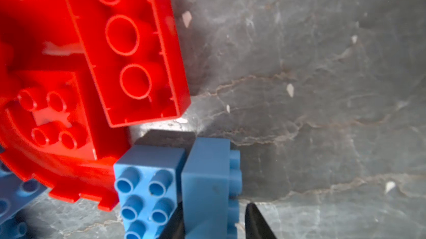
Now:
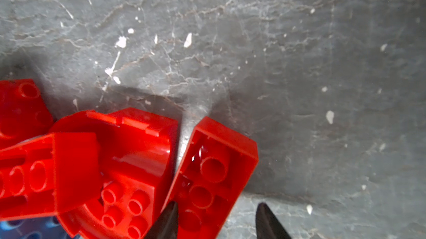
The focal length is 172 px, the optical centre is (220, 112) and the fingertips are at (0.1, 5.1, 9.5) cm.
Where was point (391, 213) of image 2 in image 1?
[397, 70]
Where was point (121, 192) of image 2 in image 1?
[44, 95]
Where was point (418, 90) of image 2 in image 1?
out of view
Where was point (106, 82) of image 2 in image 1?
out of view
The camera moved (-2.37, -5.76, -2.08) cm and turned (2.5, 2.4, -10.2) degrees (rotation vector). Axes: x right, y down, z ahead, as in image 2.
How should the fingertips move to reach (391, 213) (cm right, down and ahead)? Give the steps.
Same point in image 1: (397, 70)
Lens distortion: small
Corrected for the turn = (397, 70) rotated by (-2.5, -2.4, 10.2) degrees = (386, 109)
Disparity in y = 109 - 213 = -104 px
Pixels from centre = 109 - 112 = -3 px
Depth = (focal length * move down - pixels from centre * move ahead) / disparity = (172 * (-5.76) - (-3) * (-2.08)) / (-104) = (-990.72 - 6.24) / (-104) = -996.96 / (-104) = 9.6 cm
Right of the camera ~ 9.6 cm
Down from the camera ~ 5.3 cm
Offset = (right, down, depth) - fingertips = (9.6, 5.3, 9.6) - (0.1, 5.1, 9.5) = (9.5, 0.2, 0.1) cm
Between the fingers? no
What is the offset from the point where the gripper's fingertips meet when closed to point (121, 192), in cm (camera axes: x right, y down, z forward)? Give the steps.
Same point in image 1: (44, 95)
Lens distortion: small
Corrected for the turn = (44, 95) rotated by (-2.5, -2.4, 10.2) degrees = (35, 69)
Disparity in y = 69 - 192 = -123 px
Pixels from centre = 69 - 112 = -43 px
Depth = (focal length * move down - pixels from centre * move ahead) / disparity = (172 * (-5.76) - (-43) * (-2.08)) / (-123) = (-990.72 - 89.44) / (-123) = -1080.16 / (-123) = 8.8 cm
Right of the camera ~ -5.1 cm
Down from the camera ~ 3.8 cm
Offset = (right, down, depth) - fingertips = (-5.1, 3.8, 8.8) - (0.1, 5.1, 9.5) = (-5.2, -1.3, -0.7) cm
Between the fingers? no
